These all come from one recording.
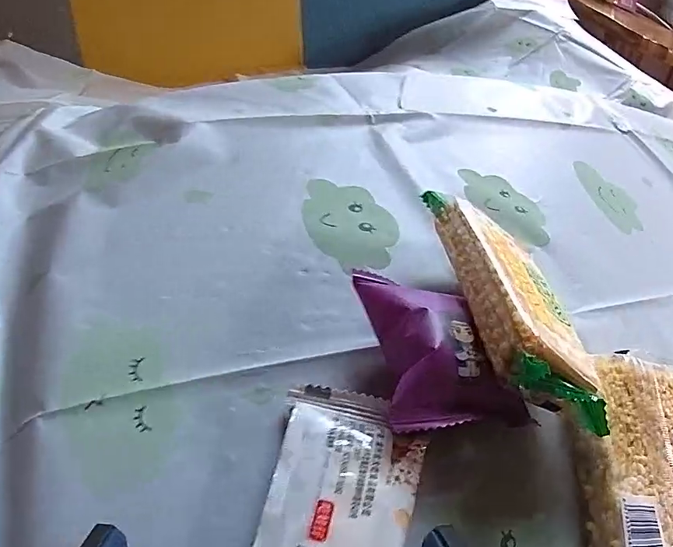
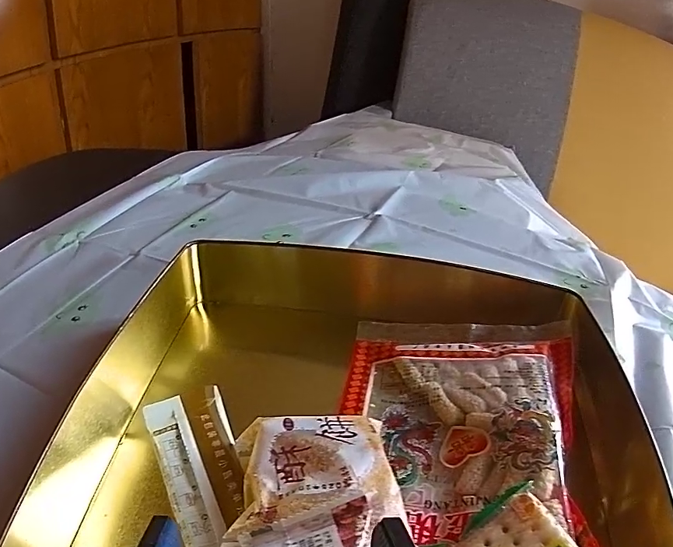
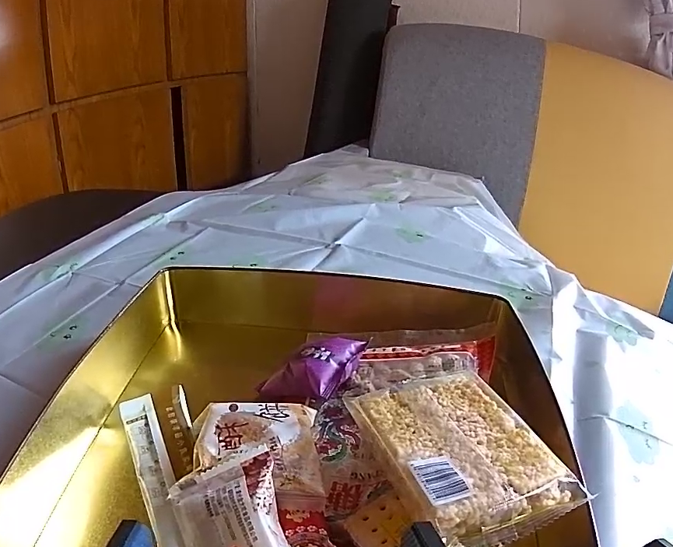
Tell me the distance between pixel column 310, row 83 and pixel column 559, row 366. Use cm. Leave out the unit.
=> 126.7
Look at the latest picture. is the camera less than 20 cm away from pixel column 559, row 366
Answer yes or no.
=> No
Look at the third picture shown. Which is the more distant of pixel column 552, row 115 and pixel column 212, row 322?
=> pixel column 552, row 115
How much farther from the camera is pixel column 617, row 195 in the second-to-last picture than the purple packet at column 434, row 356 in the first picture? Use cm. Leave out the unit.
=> 74.2
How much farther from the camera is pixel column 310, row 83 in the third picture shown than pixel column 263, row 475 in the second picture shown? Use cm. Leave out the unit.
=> 122.9
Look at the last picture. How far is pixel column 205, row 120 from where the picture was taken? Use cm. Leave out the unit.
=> 129.9
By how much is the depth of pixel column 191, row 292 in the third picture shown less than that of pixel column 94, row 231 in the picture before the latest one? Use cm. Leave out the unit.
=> 7.3
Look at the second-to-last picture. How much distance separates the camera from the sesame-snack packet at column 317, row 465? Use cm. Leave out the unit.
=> 18.8
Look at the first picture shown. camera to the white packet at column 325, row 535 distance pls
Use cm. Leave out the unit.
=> 11.8
